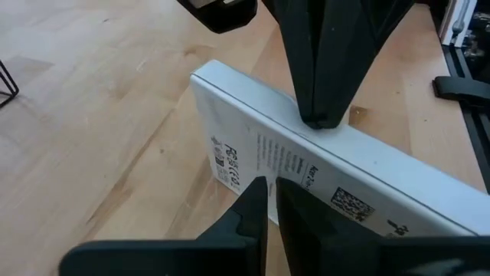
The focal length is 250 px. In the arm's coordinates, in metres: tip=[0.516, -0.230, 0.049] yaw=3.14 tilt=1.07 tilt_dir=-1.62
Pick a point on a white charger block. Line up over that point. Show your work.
White charger block: pixel (396, 195)
Spot straight below the gripper: (270, 183)
Offset right in the image ~ 0.031 m
Offset up in the image ~ -0.022 m
Image right, in the arm's axes = (cos(yaw), sin(yaw)) = (cos(3.14), sin(3.14)) = (-1.000, 0.002)
Image up, in the arm's axes = (-sin(yaw), cos(yaw)) = (-0.002, -1.000)
Move = offset right * image right + offset up * image up = 0.031 * (-1.000, 0.002) + (-0.022) * (-0.002, -1.000) = (-0.031, 0.022) m
Goal = tip + move = (0.516, -0.230) + (-0.031, 0.022) = (0.485, -0.208) m
Length of the move = sqrt((-0.031)**2 + 0.022**2) = 0.038 m
Lined up already (within 0.02 m)? 0.038 >= 0.02, so no
